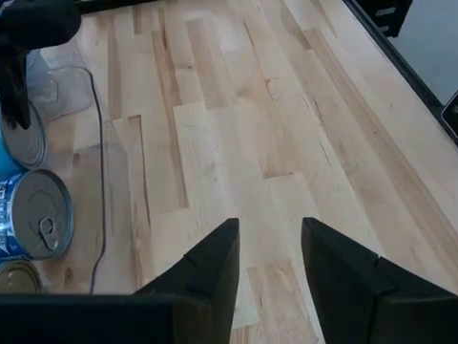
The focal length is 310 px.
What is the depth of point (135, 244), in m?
0.317
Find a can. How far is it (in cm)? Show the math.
Position in the image: (24, 210)
Opposite edges: (16, 174), (31, 259)
Span in the image = √((31 − 16)² + (259 − 174)²) = 86 px
Actual span ≈ 7.2 cm
Distance = focal length × actual span / span in the image = 310 × 7.2 / 86 = 26.0 cm
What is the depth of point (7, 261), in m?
0.238
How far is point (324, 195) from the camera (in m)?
0.335
